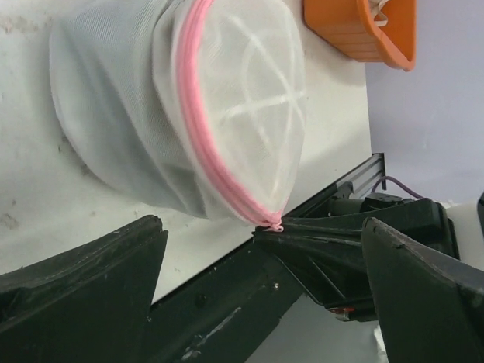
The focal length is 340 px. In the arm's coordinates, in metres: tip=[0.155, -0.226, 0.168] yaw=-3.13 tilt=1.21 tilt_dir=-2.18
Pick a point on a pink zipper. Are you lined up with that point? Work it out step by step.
Pink zipper: pixel (232, 191)
Where the gripper would land if lowered vertically: (76, 205)
Gap right in the image ≈ 0.021 m
Gap up in the image ≈ 0.012 m
Image right, in the arm's axes = (cos(yaw), sin(yaw)) = (cos(-3.13), sin(-3.13)) = (-1.000, -0.012)
Image up, in the arm's axes = (-sin(yaw), cos(yaw)) = (0.012, -1.000)
Move = gap right × image right + gap up × image up = 0.021 × (-1.000, -0.012) + 0.012 × (0.012, -1.000) = (-0.021, -0.012) m
New position = tip + move = (0.155, -0.226) + (-0.021, -0.012) = (0.134, -0.238) m
Distance to move = √((-0.021)² + (-0.012)²) = 0.024 m
Lined up (within 0.02 m)? 0.024 ≥ 0.02, so no
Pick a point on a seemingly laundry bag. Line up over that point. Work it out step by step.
Seemingly laundry bag: pixel (179, 88)
Where the gripper would land if lowered vertically: (76, 205)
Gap right in the image ≈ -0.012 m (as if seen from straight overhead; perspective puts the point's pixel right of the landing spot)
Gap up in the image ≈ 0.062 m
Image right, in the arm's axes = (cos(yaw), sin(yaw)) = (cos(-3.13), sin(-3.13)) = (-1.000, -0.012)
Image up, in the arm's axes = (-sin(yaw), cos(yaw)) = (0.012, -1.000)
Move = gap right × image right + gap up × image up = -0.012 × (-1.000, -0.012) + 0.062 × (0.012, -1.000) = (0.013, -0.062) m
New position = tip + move = (0.155, -0.226) + (0.013, -0.062) = (0.168, -0.288) m
Distance to move = √(0.013² + (-0.062)²) = 0.063 m
Lined up before moving (within 0.02 m)? 0.063 ≥ 0.02, so no
